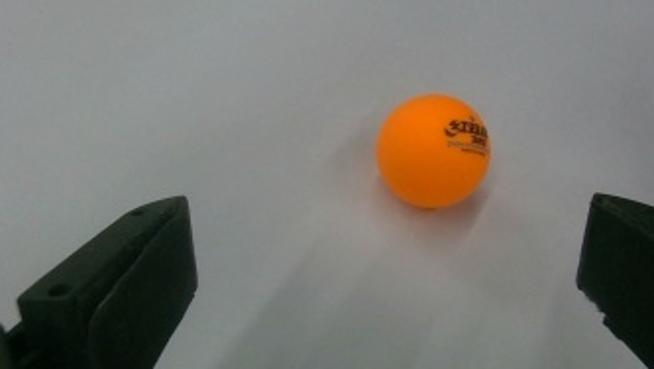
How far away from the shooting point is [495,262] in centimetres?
14.8

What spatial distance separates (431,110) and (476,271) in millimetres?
57

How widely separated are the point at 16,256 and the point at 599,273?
167 mm

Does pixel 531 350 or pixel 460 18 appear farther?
pixel 460 18

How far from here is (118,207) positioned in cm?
15.7

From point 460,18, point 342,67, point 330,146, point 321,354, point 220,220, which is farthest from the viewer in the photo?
point 460,18

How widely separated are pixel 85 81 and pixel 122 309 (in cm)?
16.9

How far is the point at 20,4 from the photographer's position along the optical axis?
23.0 cm

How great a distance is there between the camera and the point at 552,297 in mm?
140

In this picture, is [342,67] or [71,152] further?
[342,67]

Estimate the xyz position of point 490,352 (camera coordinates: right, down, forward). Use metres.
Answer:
(0.050, 0.052, 0.128)

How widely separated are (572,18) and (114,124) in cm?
25.9

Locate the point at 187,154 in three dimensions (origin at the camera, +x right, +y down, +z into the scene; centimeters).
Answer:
(-5.6, -1.2, 17.3)

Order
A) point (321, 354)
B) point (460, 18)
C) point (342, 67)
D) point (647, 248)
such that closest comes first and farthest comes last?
point (647, 248), point (321, 354), point (342, 67), point (460, 18)

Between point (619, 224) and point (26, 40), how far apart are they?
25.6 centimetres

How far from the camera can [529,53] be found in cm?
22.7

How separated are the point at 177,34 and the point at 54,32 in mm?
60

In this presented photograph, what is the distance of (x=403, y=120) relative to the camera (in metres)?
0.140

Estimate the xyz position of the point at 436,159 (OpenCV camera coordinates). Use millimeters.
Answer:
(35, -8, 133)

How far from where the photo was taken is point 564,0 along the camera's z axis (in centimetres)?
26.5

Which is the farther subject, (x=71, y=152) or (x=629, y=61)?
(x=629, y=61)

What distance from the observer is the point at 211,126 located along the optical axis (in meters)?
0.183

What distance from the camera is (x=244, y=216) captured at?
156mm
